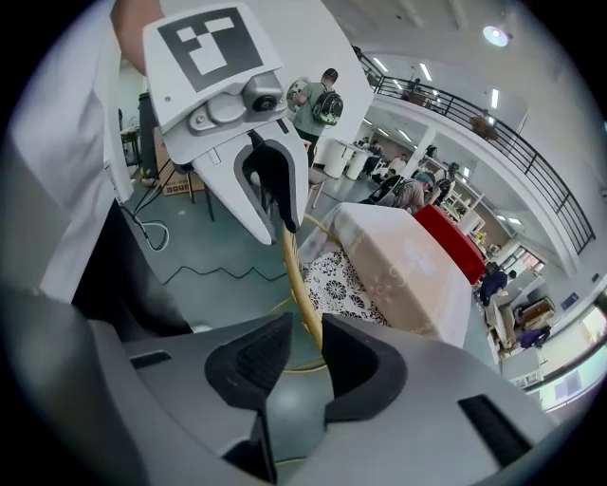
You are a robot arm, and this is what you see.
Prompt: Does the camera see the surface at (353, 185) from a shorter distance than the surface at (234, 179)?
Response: no

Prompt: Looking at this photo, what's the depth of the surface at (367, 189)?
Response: approx. 122.2 inches

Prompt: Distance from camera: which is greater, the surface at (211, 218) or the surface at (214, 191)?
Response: the surface at (211, 218)

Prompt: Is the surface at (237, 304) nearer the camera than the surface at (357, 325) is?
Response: no

